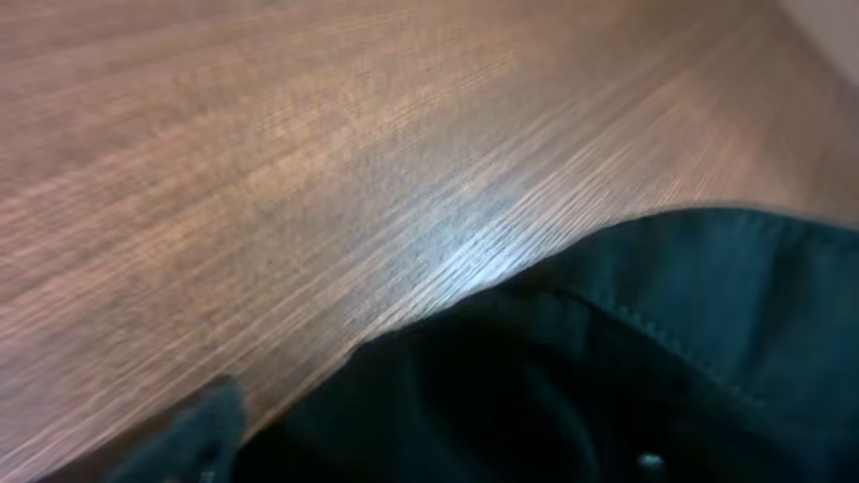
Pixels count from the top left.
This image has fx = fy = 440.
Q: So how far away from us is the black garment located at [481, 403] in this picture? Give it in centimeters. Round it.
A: ~14 cm
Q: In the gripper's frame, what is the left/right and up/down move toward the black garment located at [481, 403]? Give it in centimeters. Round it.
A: 2 cm to the right / 4 cm down
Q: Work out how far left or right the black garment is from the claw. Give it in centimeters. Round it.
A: 2 cm to the right
